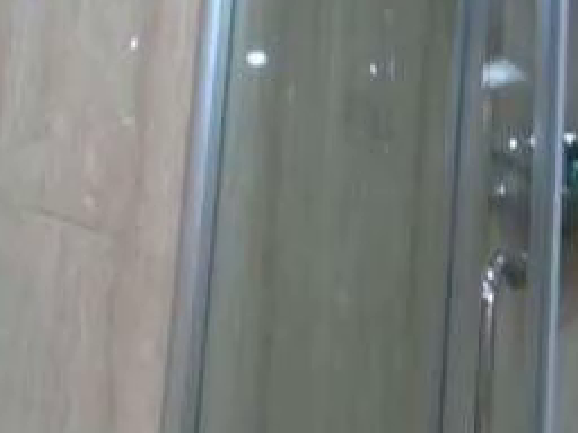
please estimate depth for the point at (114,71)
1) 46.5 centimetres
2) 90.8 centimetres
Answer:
2
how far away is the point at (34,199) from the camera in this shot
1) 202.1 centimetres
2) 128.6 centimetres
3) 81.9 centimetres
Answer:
3
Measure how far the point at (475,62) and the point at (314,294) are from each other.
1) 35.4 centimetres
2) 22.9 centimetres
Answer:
2
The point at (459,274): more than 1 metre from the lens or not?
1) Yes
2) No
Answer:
2
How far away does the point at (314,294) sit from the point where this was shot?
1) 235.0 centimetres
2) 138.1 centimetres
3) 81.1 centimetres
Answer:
3
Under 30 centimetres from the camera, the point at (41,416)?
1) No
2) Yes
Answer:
1
